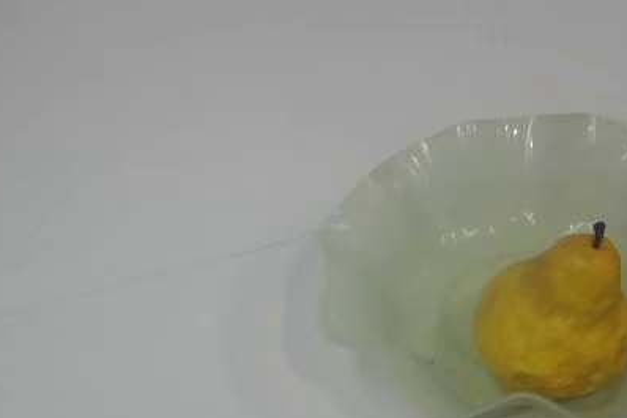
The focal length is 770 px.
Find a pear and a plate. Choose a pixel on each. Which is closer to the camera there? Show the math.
Pear: pixel (556, 319), depth ≈ 34.6 cm
Plate: pixel (385, 250), depth ≈ 44.8 cm
Compare the depths: 34.6 < 44.8
Answer: pear
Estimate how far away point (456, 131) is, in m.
0.468
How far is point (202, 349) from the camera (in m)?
0.461
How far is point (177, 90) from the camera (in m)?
0.670
